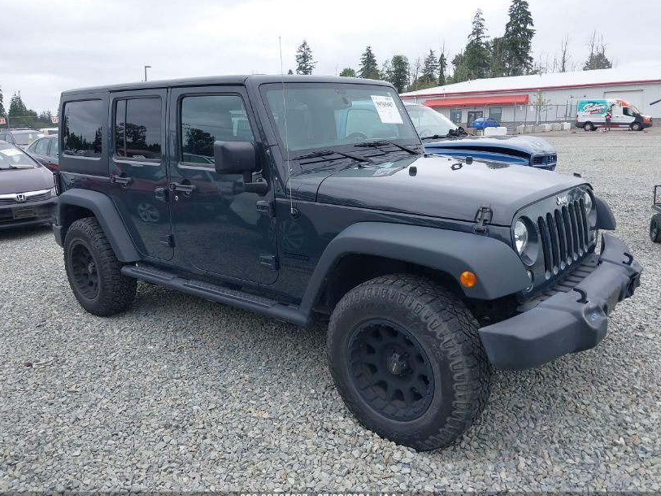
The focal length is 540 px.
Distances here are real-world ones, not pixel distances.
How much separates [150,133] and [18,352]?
200cm

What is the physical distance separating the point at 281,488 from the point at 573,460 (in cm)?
147

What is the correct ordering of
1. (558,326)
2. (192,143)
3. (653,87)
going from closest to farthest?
(558,326) < (192,143) < (653,87)

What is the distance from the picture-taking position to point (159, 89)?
13.3 feet

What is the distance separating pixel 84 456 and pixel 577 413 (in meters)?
2.77

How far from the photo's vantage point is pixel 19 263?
23.3 feet

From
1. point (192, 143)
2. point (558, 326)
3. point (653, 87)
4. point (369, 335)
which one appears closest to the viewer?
point (558, 326)

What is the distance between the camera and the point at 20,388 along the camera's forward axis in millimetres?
3698

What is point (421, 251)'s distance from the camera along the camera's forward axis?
261 centimetres

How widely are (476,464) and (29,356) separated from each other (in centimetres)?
338

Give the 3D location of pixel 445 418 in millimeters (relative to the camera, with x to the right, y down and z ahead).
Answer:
(562, 835, 2663)

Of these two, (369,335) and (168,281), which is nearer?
(369,335)

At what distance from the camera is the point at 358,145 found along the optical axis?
3793 millimetres

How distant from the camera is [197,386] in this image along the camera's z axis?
3.64 meters

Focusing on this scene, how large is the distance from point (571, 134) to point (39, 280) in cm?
3421

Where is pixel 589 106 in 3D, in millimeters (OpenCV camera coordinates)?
(17994, -9787, 37645)

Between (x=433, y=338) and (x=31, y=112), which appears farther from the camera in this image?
(x=31, y=112)

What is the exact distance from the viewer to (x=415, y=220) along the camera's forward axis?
2779 mm

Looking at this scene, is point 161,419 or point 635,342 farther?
point 635,342

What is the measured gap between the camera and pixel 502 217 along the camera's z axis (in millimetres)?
2602

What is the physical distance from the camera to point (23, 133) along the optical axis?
666 inches

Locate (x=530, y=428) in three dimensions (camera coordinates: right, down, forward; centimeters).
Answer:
(111, 101, 302)

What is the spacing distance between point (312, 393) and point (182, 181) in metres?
1.73
